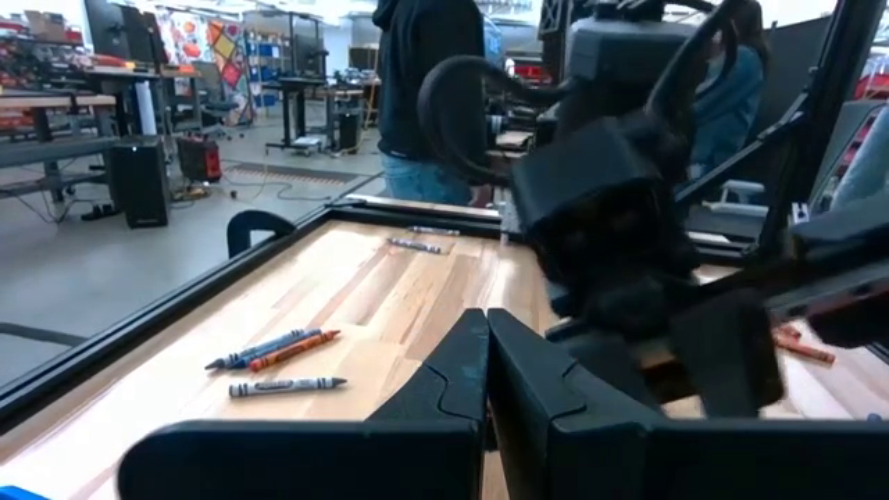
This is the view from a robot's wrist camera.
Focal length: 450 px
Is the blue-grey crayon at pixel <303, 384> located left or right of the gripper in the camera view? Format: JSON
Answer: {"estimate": "left"}
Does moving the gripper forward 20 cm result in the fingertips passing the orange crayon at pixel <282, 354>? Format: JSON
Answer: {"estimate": false}
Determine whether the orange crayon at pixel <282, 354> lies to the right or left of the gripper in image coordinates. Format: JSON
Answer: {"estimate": "left"}
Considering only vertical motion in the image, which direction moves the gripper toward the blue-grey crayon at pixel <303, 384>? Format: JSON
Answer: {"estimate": "down"}
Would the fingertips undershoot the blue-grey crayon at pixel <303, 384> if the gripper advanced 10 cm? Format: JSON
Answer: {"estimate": true}
